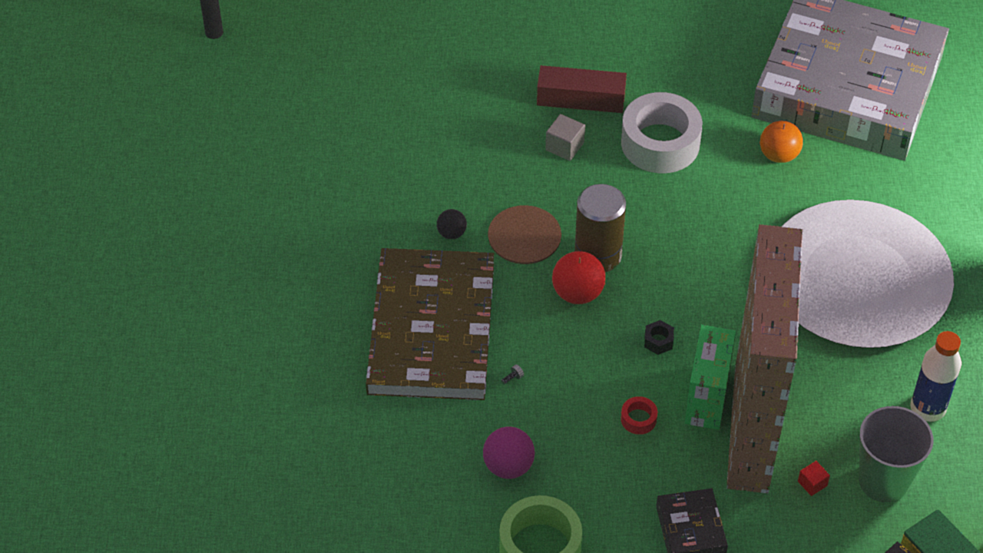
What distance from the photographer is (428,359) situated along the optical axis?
8.734 ft

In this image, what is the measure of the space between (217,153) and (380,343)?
1.444ft

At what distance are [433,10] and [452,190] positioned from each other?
36.7cm

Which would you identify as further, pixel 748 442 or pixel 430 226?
pixel 430 226

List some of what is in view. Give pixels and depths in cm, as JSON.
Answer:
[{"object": "cup", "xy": [891, 452], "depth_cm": 257.6}, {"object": "bolt", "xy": [514, 374], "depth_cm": 266.3}]

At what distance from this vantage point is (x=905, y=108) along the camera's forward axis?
2.886 m

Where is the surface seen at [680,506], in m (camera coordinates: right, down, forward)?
(0.238, 0.290, 2.521)

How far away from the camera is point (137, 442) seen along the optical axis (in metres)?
2.613

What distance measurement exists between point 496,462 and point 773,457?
0.349 metres

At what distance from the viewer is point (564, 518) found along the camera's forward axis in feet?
8.199

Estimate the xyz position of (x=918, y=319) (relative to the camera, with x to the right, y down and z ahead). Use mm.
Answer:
(580, 58, 2719)

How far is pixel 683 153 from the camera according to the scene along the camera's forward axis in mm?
2871

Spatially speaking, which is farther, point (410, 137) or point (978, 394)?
point (410, 137)

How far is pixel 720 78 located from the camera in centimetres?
301.0

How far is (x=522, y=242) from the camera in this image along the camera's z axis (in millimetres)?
2812

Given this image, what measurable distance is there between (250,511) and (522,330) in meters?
0.451

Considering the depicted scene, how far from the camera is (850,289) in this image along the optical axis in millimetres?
2761
